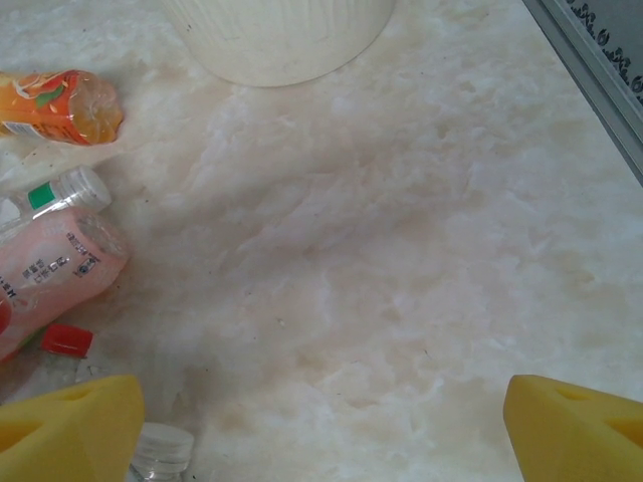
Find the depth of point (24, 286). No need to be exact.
28 centimetres

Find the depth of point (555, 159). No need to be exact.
30 centimetres

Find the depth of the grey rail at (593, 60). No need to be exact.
37 centimetres

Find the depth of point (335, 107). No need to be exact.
35 centimetres

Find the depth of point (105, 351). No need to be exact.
31 centimetres

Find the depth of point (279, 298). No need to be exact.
30 centimetres

